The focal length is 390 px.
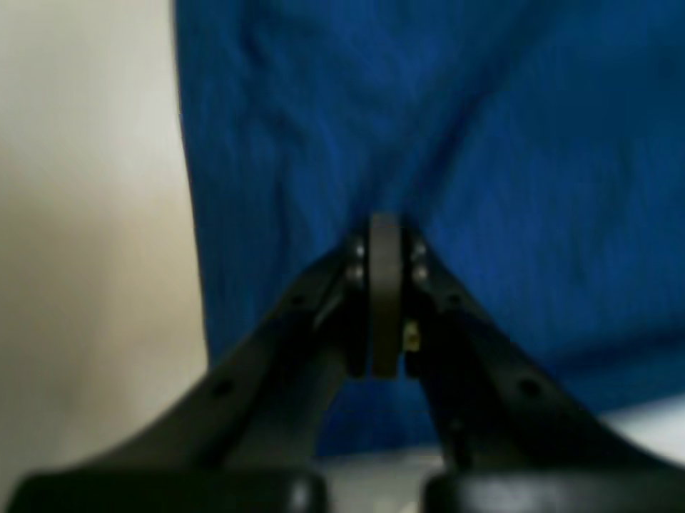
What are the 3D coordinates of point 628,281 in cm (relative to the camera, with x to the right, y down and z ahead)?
(11.0, 1.0, 13.7)

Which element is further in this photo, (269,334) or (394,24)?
(394,24)

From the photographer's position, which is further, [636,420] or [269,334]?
[636,420]

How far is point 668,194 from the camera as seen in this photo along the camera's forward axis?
0.135 meters

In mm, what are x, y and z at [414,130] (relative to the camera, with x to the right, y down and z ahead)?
(29, -51, 155)

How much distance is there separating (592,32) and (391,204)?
0.334 ft

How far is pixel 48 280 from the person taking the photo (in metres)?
0.180

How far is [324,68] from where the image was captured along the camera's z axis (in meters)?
0.162

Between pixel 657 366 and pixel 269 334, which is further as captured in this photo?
pixel 657 366

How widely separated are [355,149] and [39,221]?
0.141 m

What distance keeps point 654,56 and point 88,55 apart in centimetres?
23.1

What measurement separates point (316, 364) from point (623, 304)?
0.411 feet

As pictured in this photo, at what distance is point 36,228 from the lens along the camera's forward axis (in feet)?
0.594

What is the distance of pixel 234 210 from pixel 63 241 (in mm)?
78

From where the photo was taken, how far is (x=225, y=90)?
167 millimetres

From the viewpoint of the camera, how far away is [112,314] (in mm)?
174

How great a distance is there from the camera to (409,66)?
0.156 meters

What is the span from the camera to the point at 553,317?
14.3 cm

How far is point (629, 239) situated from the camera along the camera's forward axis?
138 mm

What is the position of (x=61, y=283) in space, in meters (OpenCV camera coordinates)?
(-0.120, 0.012, 0.178)

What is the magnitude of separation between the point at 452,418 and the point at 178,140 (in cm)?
15.3
